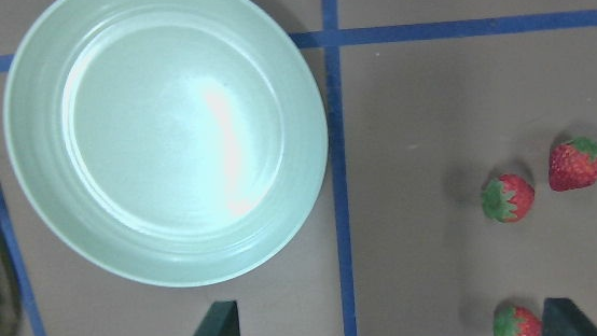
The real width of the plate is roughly 7.6 in.
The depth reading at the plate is 12.8 in.
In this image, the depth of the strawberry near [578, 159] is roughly 12.2 in.
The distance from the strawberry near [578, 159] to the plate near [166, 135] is 10.2 in.
